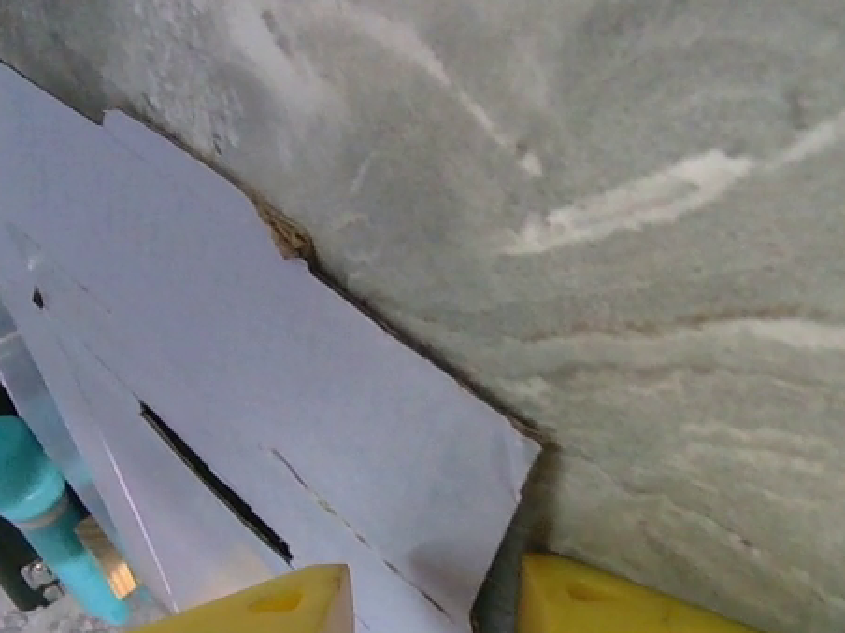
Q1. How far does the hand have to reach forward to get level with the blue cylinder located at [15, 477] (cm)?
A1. 28 cm

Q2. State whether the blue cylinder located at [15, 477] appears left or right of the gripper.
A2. Left

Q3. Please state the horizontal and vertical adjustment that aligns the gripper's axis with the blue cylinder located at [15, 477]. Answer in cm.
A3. Left: 24 cm / down: 20 cm

